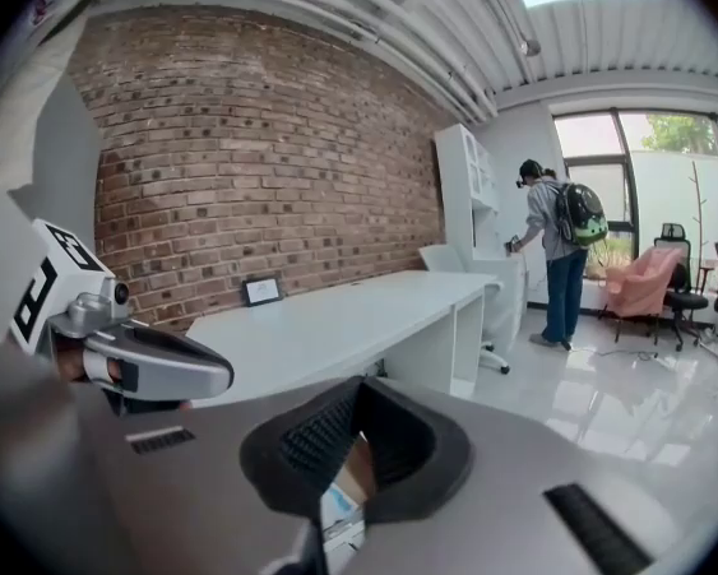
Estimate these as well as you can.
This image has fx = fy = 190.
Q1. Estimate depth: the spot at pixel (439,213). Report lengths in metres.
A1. 1.575 metres or so.

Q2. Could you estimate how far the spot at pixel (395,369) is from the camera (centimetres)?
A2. Close to 103.9 centimetres.

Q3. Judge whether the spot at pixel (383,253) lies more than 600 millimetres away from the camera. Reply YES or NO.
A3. YES

